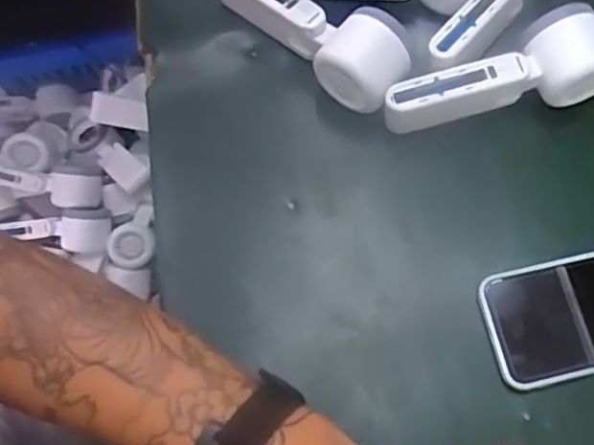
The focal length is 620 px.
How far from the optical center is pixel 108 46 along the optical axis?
0.806 m

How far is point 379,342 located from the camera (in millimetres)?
403

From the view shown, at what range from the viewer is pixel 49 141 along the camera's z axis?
0.830 meters

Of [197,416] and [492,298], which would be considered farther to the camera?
[492,298]

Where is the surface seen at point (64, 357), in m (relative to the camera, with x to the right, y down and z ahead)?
(-0.111, 0.065, 0.318)

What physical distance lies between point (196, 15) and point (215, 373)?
0.929 feet

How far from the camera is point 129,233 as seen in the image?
0.792 meters

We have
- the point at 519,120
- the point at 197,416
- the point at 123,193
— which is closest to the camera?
the point at 197,416

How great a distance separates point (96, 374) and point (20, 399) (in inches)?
1.79

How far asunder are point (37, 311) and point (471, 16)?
0.322m

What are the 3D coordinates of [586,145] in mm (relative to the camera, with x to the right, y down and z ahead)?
(212, -56, 434)

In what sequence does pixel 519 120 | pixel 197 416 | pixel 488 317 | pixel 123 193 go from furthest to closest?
pixel 123 193, pixel 519 120, pixel 488 317, pixel 197 416

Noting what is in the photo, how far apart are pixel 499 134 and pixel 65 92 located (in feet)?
2.040

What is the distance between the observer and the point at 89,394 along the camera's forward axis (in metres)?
0.316

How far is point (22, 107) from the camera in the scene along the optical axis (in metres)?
0.860

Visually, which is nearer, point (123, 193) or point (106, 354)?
point (106, 354)

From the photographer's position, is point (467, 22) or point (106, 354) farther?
point (467, 22)

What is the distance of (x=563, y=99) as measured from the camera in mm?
420

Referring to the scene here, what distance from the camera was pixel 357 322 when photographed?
40.7cm

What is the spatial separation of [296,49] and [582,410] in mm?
308

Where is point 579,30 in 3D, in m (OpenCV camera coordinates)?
(0.189, -0.130, 0.396)

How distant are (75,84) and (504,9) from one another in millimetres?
605

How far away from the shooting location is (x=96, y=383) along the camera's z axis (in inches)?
12.40
